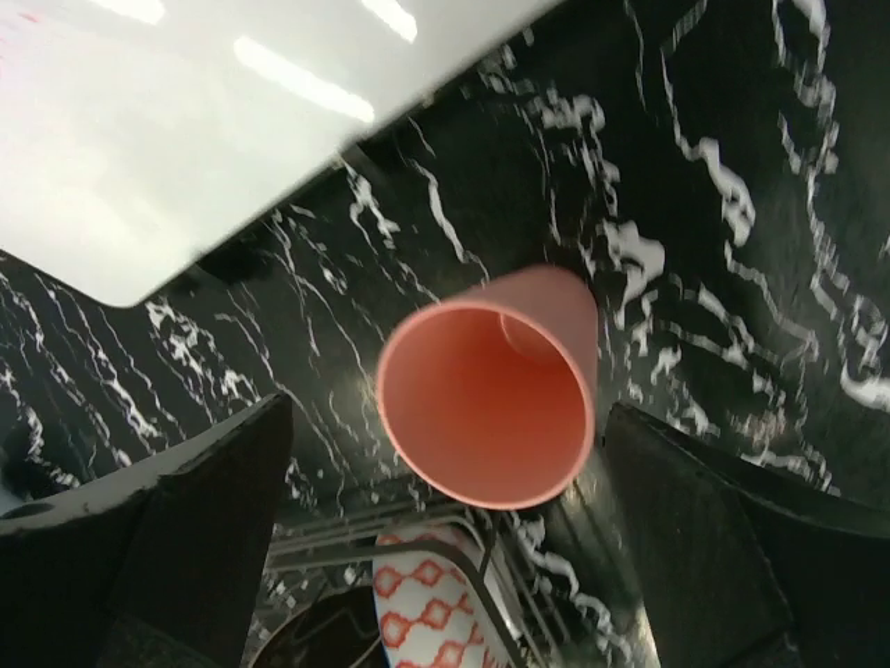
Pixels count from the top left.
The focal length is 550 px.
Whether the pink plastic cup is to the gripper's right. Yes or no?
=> Yes
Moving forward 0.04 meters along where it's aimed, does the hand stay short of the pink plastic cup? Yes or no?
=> Yes
